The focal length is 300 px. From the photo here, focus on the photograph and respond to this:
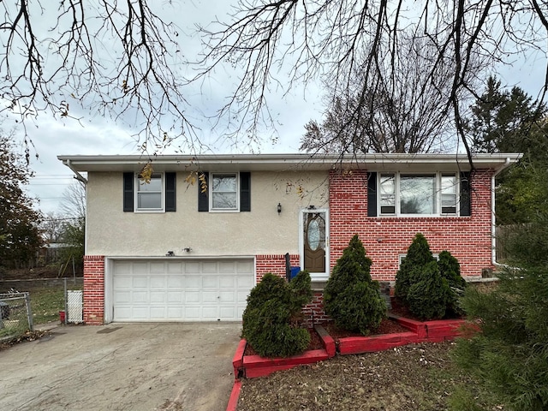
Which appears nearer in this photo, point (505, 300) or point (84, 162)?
point (505, 300)

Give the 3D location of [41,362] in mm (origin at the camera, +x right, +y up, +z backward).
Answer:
(-4302, -2908, -5496)

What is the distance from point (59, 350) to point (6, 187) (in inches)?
489

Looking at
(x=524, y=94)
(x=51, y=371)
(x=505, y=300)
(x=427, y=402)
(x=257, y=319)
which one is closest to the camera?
(x=505, y=300)

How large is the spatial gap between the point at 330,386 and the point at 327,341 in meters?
0.73

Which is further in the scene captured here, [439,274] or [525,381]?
[439,274]

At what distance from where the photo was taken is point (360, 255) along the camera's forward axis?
4.70 m

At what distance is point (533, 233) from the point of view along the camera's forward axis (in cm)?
211

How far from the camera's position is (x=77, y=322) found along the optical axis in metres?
8.11

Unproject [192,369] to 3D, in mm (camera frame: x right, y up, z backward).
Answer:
(-1351, -2709, -4906)

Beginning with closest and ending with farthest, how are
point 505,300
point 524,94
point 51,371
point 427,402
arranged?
point 505,300 < point 427,402 < point 51,371 < point 524,94

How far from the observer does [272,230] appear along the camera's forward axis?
317 inches

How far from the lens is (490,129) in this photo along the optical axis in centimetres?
648

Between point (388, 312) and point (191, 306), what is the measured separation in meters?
5.32

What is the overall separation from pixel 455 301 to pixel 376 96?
3.27 meters

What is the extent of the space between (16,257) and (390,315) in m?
17.8

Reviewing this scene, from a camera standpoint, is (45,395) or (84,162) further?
(84,162)

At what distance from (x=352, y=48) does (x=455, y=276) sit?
3956 millimetres

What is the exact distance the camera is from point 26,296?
7180 mm

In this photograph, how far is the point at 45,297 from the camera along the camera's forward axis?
12.6 metres

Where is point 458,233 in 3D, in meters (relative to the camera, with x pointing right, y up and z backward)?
(4.89, -0.74, -7.86)

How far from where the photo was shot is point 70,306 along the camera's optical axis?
26.8 feet

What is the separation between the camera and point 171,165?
774 cm
